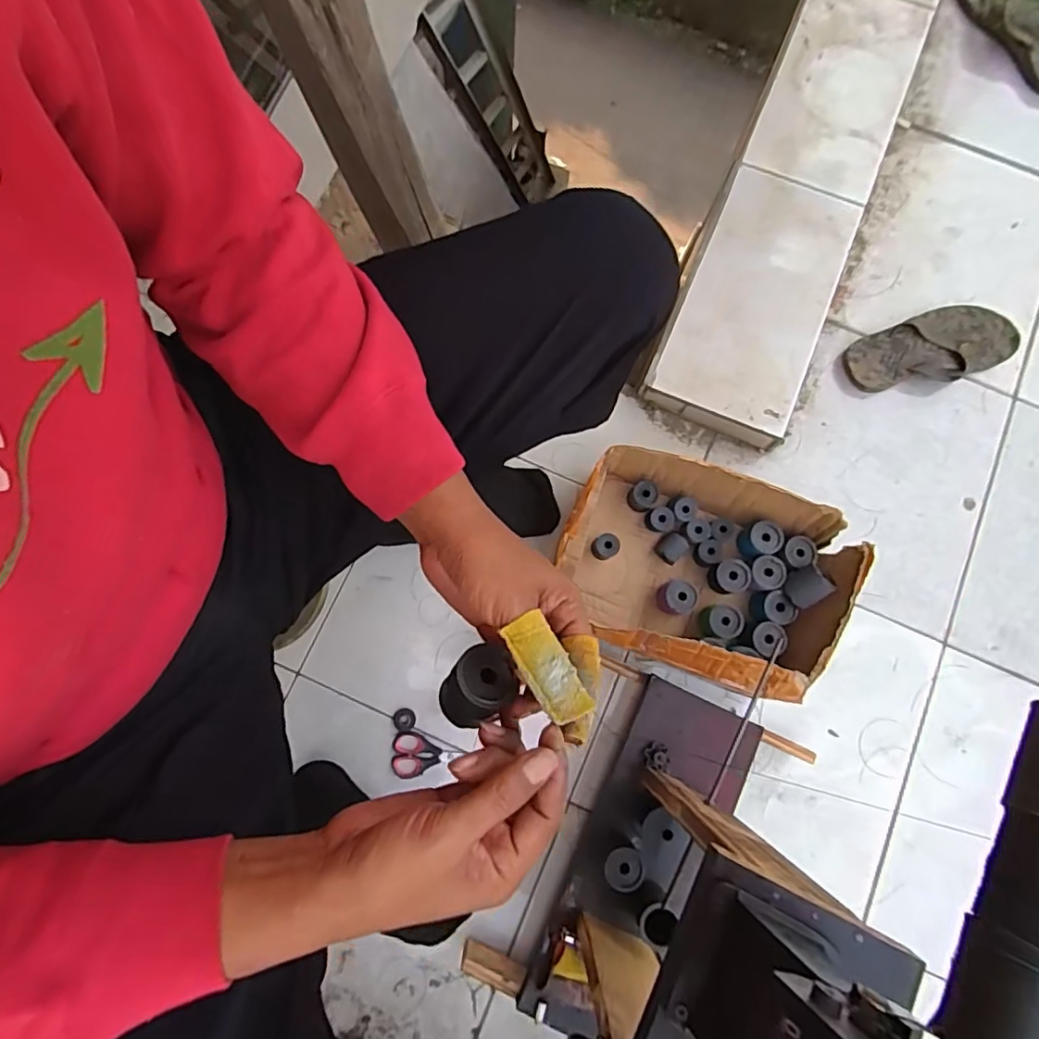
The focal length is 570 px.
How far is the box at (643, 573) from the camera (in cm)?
74.2
